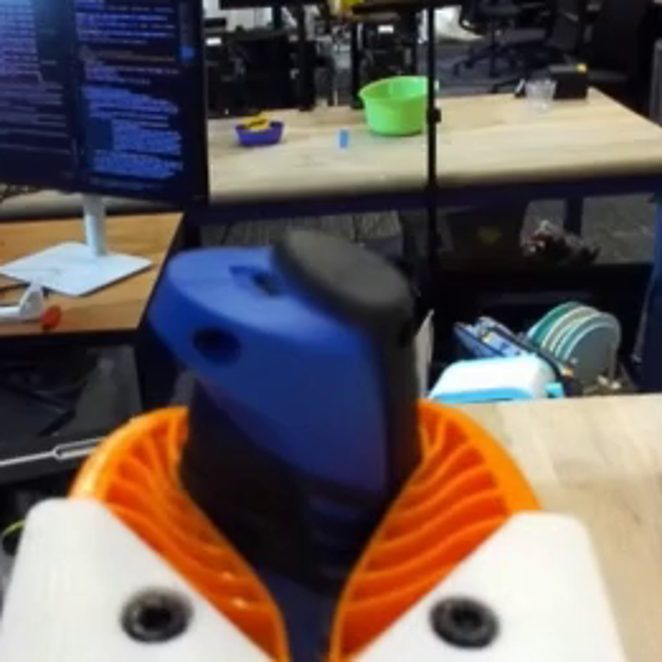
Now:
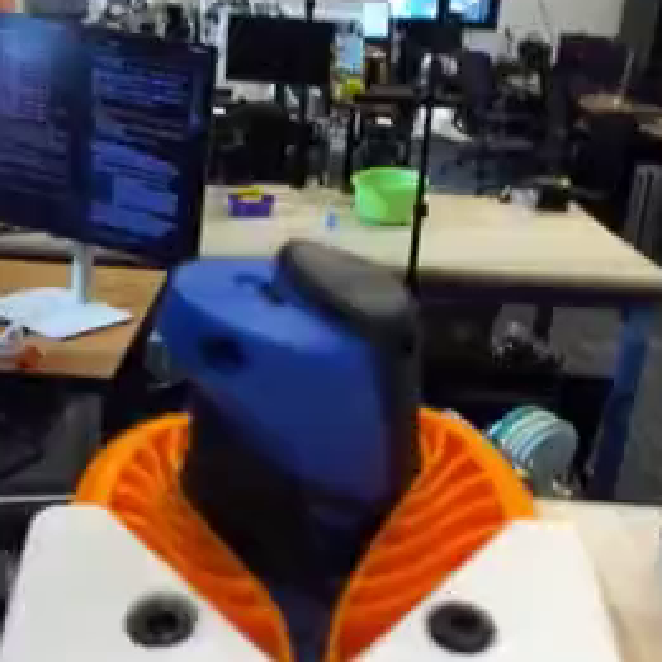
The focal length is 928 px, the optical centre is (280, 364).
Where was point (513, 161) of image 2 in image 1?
[525, 53]
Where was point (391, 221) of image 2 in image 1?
[406, 132]
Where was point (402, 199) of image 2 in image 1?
[413, 108]
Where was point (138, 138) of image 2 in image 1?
[131, 79]
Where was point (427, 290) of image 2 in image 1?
[449, 198]
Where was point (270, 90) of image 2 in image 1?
[266, 14]
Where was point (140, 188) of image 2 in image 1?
[141, 131]
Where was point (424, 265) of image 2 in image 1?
[444, 172]
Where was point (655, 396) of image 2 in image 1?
out of view
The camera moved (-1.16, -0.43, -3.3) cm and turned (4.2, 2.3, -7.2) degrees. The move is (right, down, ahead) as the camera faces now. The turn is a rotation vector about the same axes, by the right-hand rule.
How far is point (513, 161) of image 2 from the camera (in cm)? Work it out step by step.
In image 1: (525, 53)
Lens distortion: small
With the camera's turn undone = (525, 53) rotated by (-4.2, -2.3, 7.2) degrees = (513, 159)
Disparity in y = 159 - 161 = -2 px, too small to triangulate
Depth by eye ~ 515.4 cm
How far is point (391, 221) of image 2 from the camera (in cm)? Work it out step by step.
In image 1: (406, 132)
Lens distortion: small
With the camera's turn undone = (406, 132) rotated by (-4.2, -2.3, 7.2) degrees = (390, 219)
Disparity in y = 219 - 221 = -2 px, too small to triangulate
Depth by eye ~ 253.1 cm
